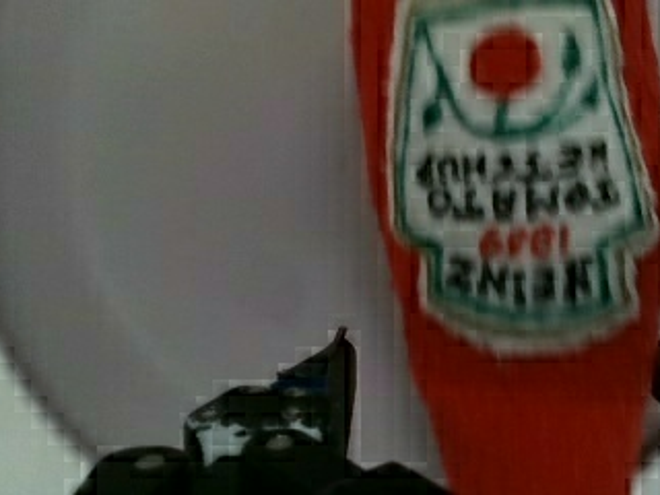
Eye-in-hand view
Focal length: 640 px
Camera distance of the spot at pixel (537, 310)? Answer in a sentence.
=> From the lens, the spot at pixel (537, 310) is about 0.15m away.
What's the depth of the spot at pixel (326, 116) in this frame? Answer in a sentence.
=> The range from the camera to the spot at pixel (326, 116) is 0.19m.
Please identify which of the spot at pixel (529, 205) and the spot at pixel (118, 463) is nearest the camera. Answer in a sentence.
=> In the comparison between the spot at pixel (529, 205) and the spot at pixel (118, 463), the closer to the camera is the spot at pixel (118, 463).
How long would a straight line from the spot at pixel (529, 205) to the plate seen at (157, 207) be? Answer in a sentence.
=> The Euclidean distance from the spot at pixel (529, 205) to the plate seen at (157, 207) measures 0.11m.
Guess how far the plate seen at (157, 207) is from the lens. Answer in a sentence.
=> From the lens, the plate seen at (157, 207) is about 0.19m away.
What distance separates the spot at pixel (250, 155) from the camera? Answer in a sentence.
=> From the viewpoint of this photo, the spot at pixel (250, 155) is 0.19m away.
Where along the depth axis is the spot at pixel (322, 300), counting from the camera? Answer in a sentence.
=> The camera sees the spot at pixel (322, 300) at a depth of 0.19m.
what depth is the spot at pixel (1, 423) at
Answer in a sentence.
=> In this image, the depth of the spot at pixel (1, 423) is roughly 0.19m.
